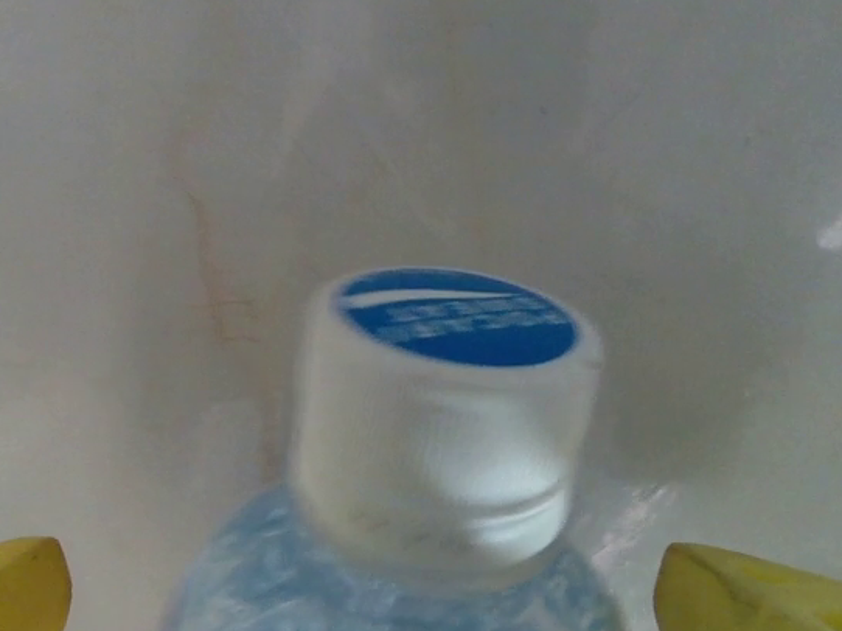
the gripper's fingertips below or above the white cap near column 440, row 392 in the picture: below
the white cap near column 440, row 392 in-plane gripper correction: 0.9 cm to the right, then 3.5 cm up
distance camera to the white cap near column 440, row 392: 7.4 cm
